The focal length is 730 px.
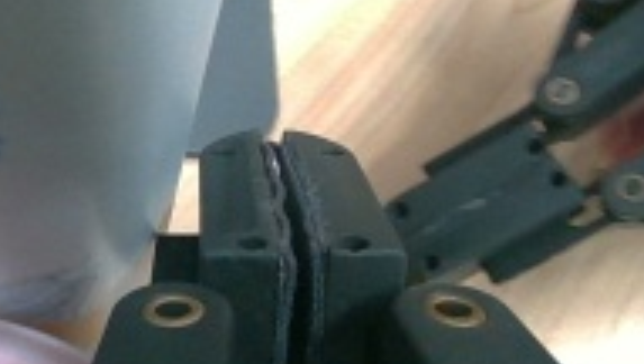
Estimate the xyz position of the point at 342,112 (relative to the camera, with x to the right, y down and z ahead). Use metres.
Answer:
(0.004, -0.018, 0.193)

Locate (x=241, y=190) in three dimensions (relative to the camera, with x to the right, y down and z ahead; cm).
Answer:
(-1.0, 0.1, 9.2)

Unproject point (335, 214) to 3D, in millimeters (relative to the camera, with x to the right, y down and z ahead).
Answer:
(1, 4, 87)

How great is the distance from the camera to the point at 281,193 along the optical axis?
9.5 cm

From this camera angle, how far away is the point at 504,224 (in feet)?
0.47

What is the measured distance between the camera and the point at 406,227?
0.15m

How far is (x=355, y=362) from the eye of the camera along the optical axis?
0.269 ft

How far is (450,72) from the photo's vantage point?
0.687ft

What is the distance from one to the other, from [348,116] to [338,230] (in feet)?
0.37

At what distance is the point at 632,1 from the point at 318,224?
92 millimetres

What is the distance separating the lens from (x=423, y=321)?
74 millimetres

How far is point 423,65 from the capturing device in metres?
0.21

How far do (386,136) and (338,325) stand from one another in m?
0.12

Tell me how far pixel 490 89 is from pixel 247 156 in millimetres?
125

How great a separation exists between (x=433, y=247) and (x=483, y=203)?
0.01 meters

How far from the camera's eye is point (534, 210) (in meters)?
0.14

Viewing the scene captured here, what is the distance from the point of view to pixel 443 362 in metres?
0.07
